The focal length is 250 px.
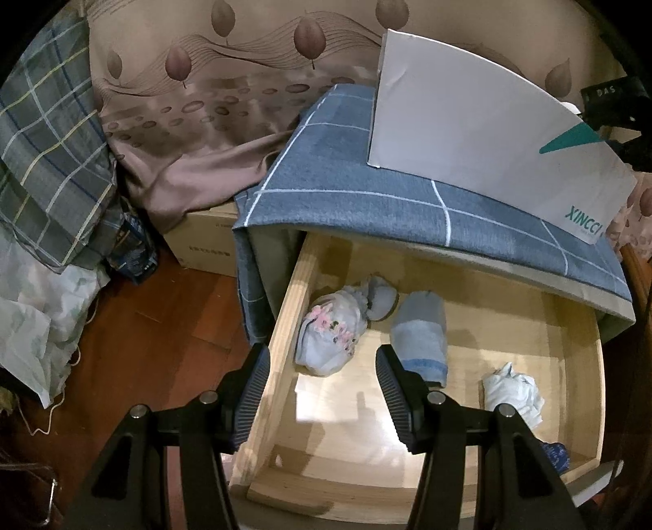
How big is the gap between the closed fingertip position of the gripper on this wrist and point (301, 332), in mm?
72

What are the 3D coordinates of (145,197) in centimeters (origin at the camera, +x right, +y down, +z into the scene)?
(-43.6, -20.4, 48.1)

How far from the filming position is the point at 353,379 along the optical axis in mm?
224

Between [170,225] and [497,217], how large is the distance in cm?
58.7

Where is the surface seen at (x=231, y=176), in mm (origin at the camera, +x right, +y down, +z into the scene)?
(-188, -216, 466)

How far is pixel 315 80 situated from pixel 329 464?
1.811 ft

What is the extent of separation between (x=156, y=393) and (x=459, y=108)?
0.712 m

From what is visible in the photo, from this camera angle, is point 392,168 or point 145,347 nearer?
point 392,168

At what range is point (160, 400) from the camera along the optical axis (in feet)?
1.487

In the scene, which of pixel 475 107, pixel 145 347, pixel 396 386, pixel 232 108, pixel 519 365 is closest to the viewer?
pixel 396 386

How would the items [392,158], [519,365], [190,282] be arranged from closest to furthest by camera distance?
[392,158]
[519,365]
[190,282]

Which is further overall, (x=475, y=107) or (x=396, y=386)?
(x=475, y=107)

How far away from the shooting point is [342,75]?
0.341m

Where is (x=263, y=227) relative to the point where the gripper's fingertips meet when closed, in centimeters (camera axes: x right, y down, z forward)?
(-3.6, -6.7, 1.8)

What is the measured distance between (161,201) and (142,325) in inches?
13.51

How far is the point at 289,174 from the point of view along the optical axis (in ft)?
0.560

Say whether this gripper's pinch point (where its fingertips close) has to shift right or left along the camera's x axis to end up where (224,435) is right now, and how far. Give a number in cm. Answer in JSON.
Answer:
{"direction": "left", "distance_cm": 3.0}

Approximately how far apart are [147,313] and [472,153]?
75.8 cm

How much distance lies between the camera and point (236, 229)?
153 mm

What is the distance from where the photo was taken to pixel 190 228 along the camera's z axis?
485 millimetres

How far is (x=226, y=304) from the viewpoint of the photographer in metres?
0.600

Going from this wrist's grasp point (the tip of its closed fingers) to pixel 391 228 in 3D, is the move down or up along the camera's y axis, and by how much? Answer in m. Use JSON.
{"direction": "up", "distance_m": 0.064}

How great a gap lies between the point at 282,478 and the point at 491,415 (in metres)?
0.163

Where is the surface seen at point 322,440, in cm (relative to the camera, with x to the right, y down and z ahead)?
(0.1, 14.3, 19.2)

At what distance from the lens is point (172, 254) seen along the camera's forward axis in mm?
682

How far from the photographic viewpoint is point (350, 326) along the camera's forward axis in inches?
8.12

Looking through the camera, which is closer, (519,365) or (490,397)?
(490,397)
